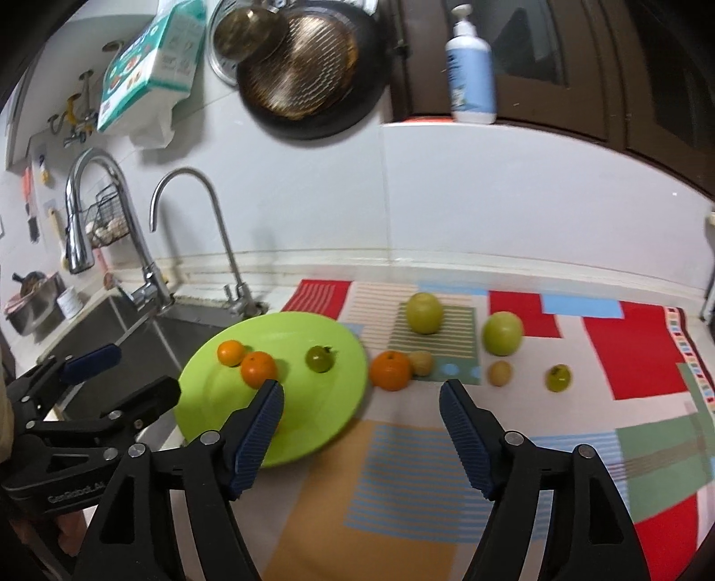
What is the depth value of the point at x=229, y=448?
A. 0.04 m
B. 0.01 m
C. 0.02 m
D. 0.07 m
Answer: D
Looking at this photo, what's the depth of the point at x=466, y=490?
A. 0.08 m
B. 0.02 m
C. 0.17 m
D. 0.04 m
Answer: C
Verify: the point at x=180, y=117 has smaller depth from the camera than the point at x=213, y=369.
A. Yes
B. No
Answer: B
Who's closer to the camera, the point at x=504, y=422 or the point at x=435, y=215?
A. the point at x=435, y=215
B. the point at x=504, y=422
Answer: B
